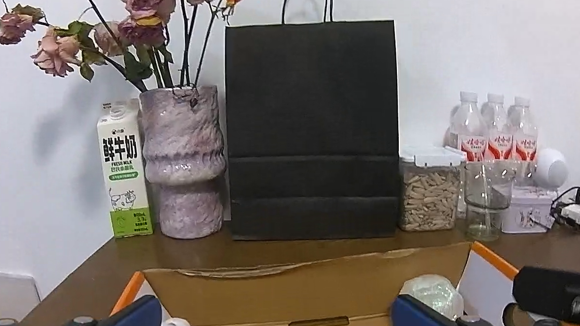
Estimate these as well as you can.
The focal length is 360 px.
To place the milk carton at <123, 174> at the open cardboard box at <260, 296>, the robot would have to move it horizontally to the right in the image.
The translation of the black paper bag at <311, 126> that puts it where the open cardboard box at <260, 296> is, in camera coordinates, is 2.6 inches to the left, 7.9 inches down and 7.4 inches back.
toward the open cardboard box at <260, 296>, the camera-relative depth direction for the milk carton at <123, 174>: closer
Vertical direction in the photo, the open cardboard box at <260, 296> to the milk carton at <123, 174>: up.
